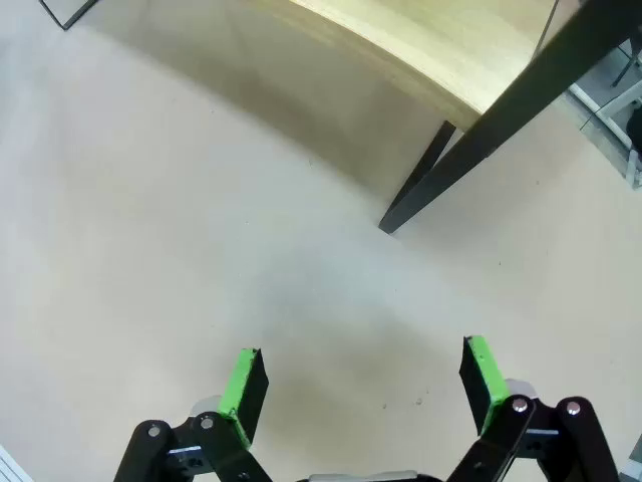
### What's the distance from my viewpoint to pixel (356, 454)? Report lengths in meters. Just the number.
0.249

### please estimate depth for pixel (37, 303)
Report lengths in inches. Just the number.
10.0

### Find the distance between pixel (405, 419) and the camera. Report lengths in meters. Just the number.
0.255

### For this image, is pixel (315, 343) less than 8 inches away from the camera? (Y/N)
N.

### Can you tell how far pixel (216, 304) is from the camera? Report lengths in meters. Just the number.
0.264

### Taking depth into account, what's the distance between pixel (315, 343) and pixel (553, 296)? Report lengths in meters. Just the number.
0.213

